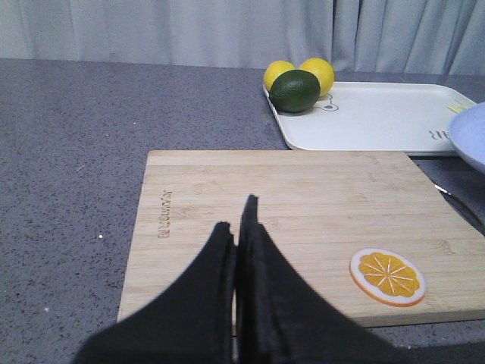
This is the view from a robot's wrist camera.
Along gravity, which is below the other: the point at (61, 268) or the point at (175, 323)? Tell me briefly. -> The point at (61, 268) is lower.
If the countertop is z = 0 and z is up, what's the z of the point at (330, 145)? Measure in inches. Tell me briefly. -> Its height is 0.0 inches.
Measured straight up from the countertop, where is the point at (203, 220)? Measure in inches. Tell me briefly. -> It's 0.6 inches up.
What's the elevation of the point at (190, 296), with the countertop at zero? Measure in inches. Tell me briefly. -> It's 7.2 inches up.
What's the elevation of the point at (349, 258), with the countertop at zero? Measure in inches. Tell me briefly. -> Its height is 0.6 inches.
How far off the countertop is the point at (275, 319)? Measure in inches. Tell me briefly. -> It's 7.4 inches up.
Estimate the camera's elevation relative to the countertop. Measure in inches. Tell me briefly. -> It's 9.7 inches up.
